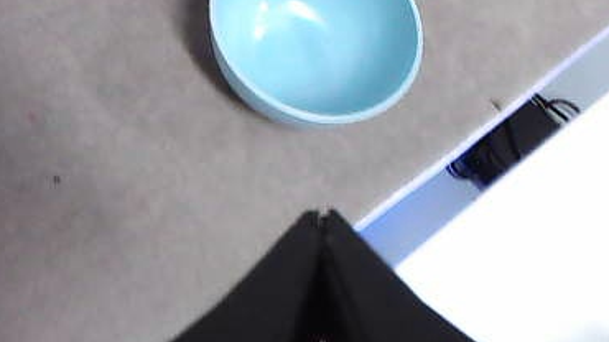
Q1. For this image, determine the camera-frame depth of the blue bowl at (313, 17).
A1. The estimated depth of the blue bowl from the camera is 45.3 cm.

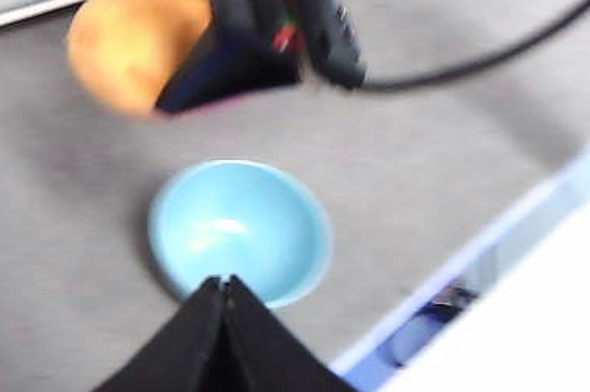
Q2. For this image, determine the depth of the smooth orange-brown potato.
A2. The estimated depth of the smooth orange-brown potato from the camera is 34.4 cm.

